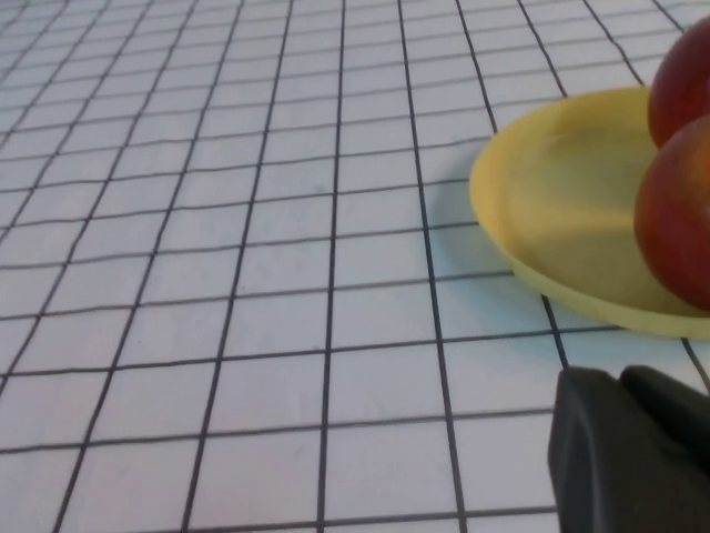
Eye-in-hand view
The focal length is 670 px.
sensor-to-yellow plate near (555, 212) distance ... 34.0 centimetres
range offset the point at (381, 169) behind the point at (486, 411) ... 13.7 centimetres
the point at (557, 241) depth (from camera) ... 32.4 centimetres
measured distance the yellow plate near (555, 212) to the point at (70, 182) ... 30.8 centimetres
